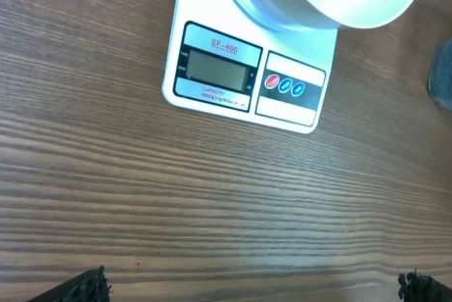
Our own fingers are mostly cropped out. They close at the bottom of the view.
how do i move the hand so it points straight at the white scale at pixel (248, 70), left/right and up/down
A. left: 0.012 m and up: 0.036 m
B. left: 0.012 m and down: 0.036 m
A
Quick check: fingertips to the white scale at pixel (248, 70), along the approach axis, how far?
A. 0.205 m
B. 0.451 m
C. 0.093 m
A
